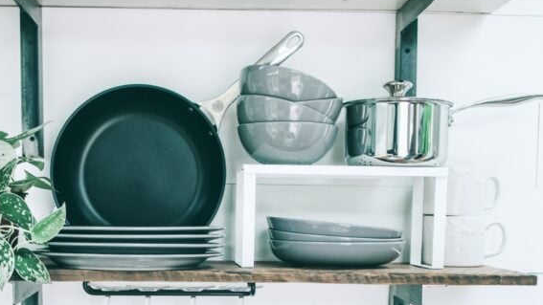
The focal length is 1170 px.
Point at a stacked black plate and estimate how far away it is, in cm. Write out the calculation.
Location: (135, 248)
Endpoints: (41, 251), (221, 244)
Apparent size = √((221 − 41)² + (251 − 244)²) = 180 px
Actual size ≈ 25.1 cm
Depth = focal length × actual size / apparent size = 1170 × 25.1 / 180 = 163.2 cm
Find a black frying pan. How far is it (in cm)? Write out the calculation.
Location: (147, 154)
Endpoints: (55, 199), (304, 40)
Apparent size = √((304 − 55)² + (199 − 40)²) = 295 px
Actual size ≈ 45.5 cm
Depth = focal length × actual size / apparent size = 1170 × 45.5 / 295 = 180.5 cm
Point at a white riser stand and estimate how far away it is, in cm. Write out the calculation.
Location: (344, 173)
Endpoints: (237, 198), (444, 204)
Apparent size = √((444 − 237)² + (204 − 198)²) = 207 px
Actual size ≈ 30.1 cm
Depth = focal length × actual size / apparent size = 1170 × 30.1 / 207 = 170.1 cm
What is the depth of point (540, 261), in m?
1.910
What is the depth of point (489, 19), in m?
1.865
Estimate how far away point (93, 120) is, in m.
1.803
